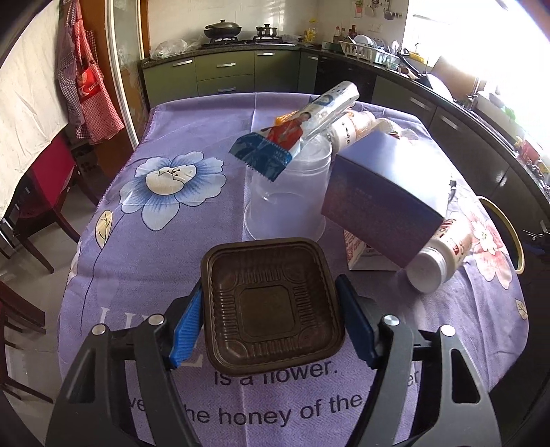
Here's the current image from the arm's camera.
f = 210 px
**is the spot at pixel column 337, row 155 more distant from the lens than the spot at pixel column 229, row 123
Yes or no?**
no

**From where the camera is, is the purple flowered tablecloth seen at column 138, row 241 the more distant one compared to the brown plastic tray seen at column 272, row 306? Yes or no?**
yes

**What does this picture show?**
A black gripper with blue-tipped fingers holds a brown plastic tray over a kitchen table with a flowered purple cloth and assorted containers and packaging.

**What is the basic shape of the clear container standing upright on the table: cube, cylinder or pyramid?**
Cylinder

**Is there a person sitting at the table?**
No, nobody is sitting there.

